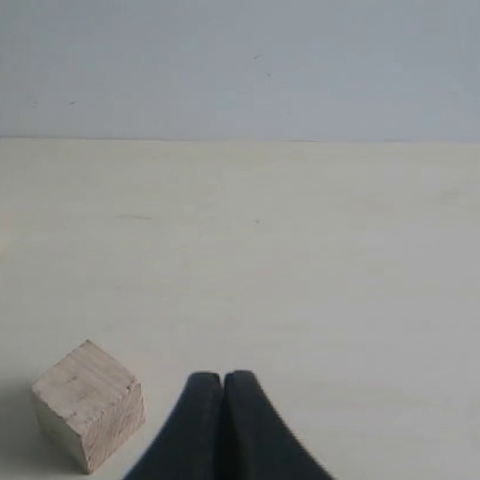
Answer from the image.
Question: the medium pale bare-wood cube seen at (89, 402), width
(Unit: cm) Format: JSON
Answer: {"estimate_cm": 6.8}

